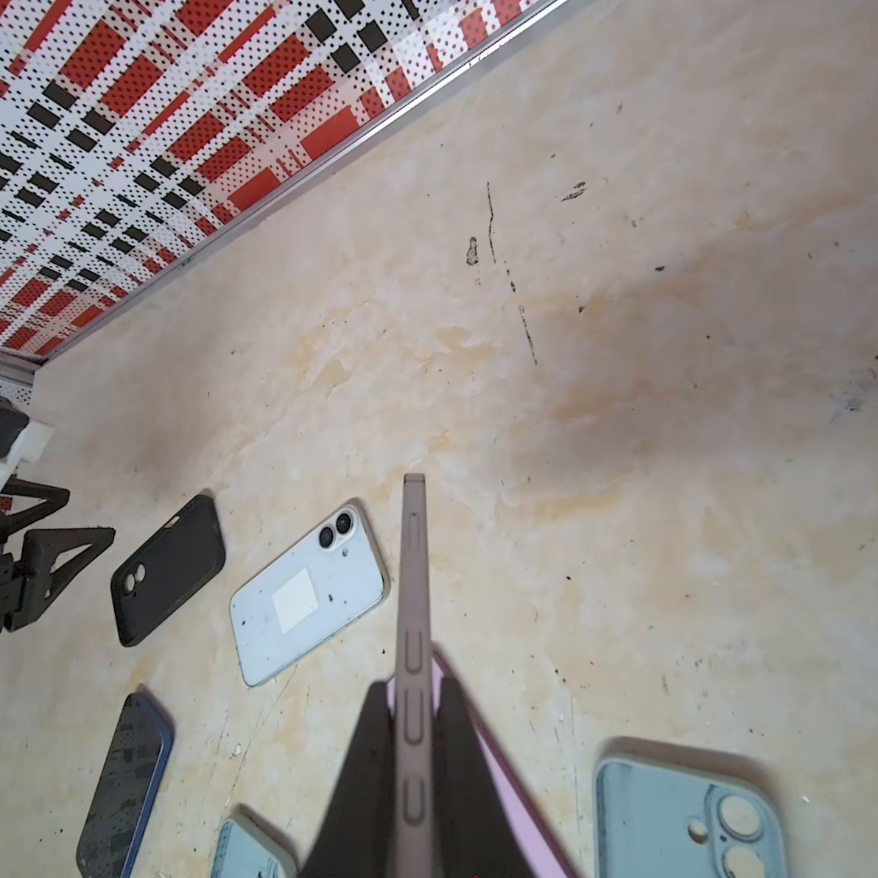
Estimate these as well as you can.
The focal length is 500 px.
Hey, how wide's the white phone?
0.074 meters

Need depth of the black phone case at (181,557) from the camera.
0.453 meters

